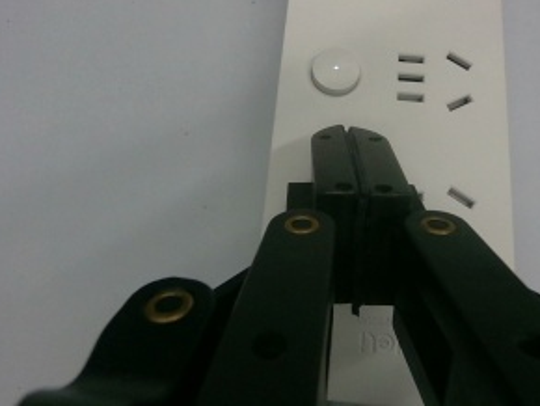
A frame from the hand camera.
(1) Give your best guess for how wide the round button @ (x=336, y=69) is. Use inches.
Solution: 0.6 in
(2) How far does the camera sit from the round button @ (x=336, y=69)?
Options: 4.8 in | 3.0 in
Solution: 4.8 in
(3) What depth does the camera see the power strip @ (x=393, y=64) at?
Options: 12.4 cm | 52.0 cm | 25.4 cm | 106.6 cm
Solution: 12.4 cm
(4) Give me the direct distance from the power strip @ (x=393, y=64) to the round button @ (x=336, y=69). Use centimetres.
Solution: 1.8 cm
